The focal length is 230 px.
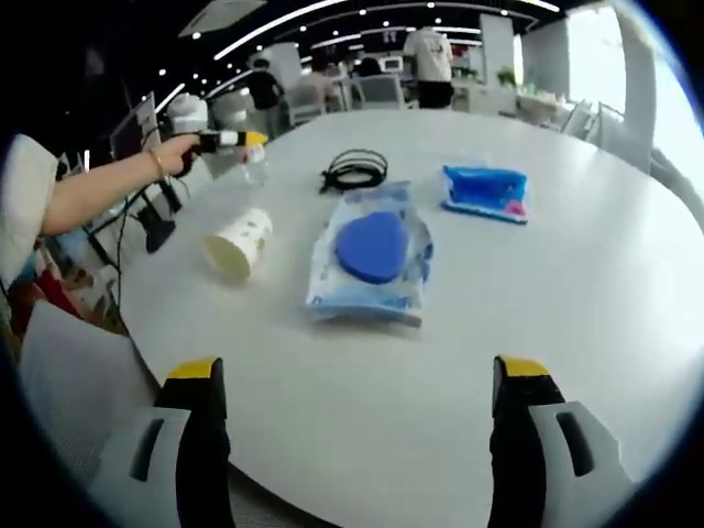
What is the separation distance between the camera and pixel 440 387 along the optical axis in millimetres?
150

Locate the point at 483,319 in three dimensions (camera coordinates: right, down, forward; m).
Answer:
(0.113, 0.053, 0.181)

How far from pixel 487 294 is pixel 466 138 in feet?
1.636

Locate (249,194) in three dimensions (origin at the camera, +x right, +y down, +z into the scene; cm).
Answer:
(-23.0, -14.2, 45.1)

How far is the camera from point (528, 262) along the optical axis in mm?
212

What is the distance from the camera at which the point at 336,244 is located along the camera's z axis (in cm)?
26.8

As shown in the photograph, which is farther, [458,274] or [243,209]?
[243,209]

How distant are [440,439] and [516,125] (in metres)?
0.964

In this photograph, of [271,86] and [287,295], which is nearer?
[287,295]

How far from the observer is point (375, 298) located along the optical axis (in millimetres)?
202

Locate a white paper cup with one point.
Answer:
(237, 241)

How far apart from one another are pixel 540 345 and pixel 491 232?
0.153 m

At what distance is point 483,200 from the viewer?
28.9cm

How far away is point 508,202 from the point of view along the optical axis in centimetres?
27.6

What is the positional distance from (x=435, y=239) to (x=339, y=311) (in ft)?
0.479

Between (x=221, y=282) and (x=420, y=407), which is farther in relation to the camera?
(x=221, y=282)

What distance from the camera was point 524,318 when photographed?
170mm

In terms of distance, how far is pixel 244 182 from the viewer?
51.3 centimetres
